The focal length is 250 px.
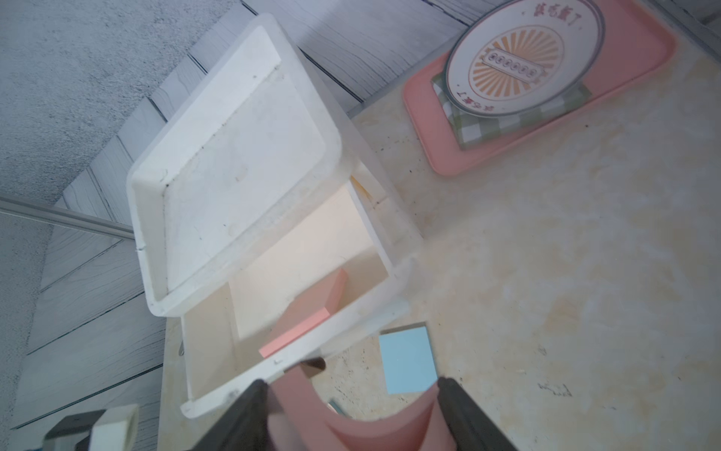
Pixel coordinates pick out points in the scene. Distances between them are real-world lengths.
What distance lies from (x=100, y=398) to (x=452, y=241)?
0.849 m

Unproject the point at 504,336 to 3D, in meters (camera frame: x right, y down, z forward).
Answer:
(0.189, 0.120, 0.320)

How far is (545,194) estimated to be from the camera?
335mm

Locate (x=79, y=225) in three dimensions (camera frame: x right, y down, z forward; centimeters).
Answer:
(-70.5, -2.3, 64.2)

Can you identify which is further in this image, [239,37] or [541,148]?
[541,148]

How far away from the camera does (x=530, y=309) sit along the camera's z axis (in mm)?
314

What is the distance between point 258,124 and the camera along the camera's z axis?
0.267 metres

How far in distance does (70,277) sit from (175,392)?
1.246ft

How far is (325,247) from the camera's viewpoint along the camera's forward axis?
0.271 m

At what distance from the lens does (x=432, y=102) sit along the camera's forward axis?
449 mm

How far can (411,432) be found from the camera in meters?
0.081

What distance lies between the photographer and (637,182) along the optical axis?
294 millimetres

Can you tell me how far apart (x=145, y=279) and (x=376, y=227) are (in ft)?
0.894

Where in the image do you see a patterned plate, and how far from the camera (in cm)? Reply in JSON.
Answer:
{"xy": [519, 58], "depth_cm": 37.3}

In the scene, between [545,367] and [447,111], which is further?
[447,111]

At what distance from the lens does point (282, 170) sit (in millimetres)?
229

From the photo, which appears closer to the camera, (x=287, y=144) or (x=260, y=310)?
(x=287, y=144)

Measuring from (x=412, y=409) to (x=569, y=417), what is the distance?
0.315m
